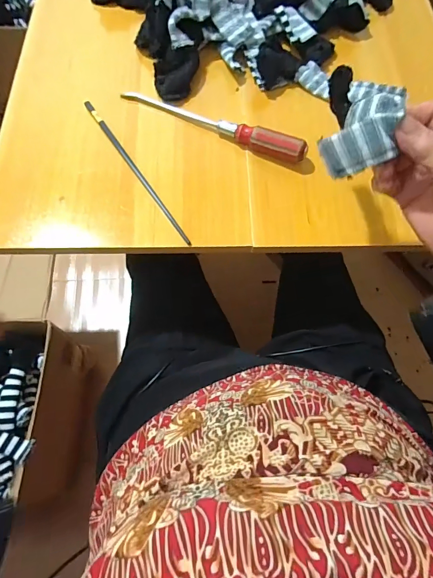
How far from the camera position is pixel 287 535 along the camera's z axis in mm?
194

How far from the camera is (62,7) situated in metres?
0.53

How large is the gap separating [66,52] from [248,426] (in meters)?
0.54

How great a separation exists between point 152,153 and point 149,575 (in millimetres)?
396

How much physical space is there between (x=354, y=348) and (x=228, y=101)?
35.3 cm

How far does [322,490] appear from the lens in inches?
9.16

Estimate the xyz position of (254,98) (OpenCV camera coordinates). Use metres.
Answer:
(0.049, -0.250, 0.469)

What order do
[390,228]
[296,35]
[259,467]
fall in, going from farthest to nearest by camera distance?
[296,35] → [390,228] → [259,467]

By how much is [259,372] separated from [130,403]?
15.7 cm

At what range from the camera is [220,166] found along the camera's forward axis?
1.392 ft

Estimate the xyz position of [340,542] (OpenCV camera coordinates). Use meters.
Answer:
(0.066, 0.135, 0.191)

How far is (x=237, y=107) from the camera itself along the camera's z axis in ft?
1.51

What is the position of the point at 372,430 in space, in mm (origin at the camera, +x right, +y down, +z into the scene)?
(118, 107, 271)

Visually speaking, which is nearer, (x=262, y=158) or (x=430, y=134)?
(x=430, y=134)

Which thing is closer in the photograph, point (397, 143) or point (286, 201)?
point (397, 143)

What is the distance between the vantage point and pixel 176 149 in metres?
0.43

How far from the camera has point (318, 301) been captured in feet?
2.05

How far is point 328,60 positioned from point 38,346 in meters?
0.63

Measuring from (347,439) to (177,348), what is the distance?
0.24 metres

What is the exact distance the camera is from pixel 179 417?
31.8cm

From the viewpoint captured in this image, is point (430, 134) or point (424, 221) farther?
point (424, 221)

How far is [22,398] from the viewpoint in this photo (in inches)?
22.60

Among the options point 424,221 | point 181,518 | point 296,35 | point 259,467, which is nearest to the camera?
point 181,518
